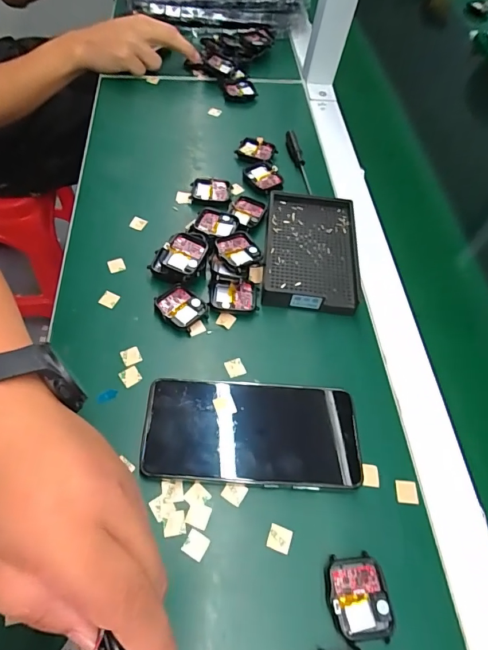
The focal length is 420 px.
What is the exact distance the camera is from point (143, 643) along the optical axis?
0.17 meters

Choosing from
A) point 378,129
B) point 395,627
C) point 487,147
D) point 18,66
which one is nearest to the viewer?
point 395,627

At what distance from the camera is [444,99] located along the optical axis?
1.50m

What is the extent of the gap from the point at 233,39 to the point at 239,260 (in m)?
0.44

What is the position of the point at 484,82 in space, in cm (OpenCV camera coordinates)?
(72.2, -73.9, 130.9)

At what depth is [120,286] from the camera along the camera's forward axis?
402 millimetres

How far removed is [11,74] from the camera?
0.55 metres

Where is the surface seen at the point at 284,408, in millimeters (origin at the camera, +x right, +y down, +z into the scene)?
(31, 66, 340)

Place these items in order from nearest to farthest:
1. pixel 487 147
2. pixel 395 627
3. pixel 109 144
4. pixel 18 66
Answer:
1. pixel 395 627
2. pixel 109 144
3. pixel 18 66
4. pixel 487 147

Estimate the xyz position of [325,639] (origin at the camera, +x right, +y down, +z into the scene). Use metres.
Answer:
(0.049, 0.196, 0.271)

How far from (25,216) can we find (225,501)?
0.81 meters

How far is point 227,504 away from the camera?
12.15 inches

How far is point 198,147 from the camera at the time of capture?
1.709 ft

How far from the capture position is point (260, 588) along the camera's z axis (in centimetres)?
28.2

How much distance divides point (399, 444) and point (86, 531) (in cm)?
25.9

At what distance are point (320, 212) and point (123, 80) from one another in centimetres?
37.4

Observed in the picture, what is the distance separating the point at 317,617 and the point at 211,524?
8.7cm

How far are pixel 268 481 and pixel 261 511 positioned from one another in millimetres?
22

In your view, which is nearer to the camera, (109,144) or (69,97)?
(109,144)

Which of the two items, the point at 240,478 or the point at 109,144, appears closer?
the point at 240,478

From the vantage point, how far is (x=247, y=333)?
1.278 ft

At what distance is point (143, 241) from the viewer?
0.44 meters

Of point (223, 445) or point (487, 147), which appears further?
point (487, 147)
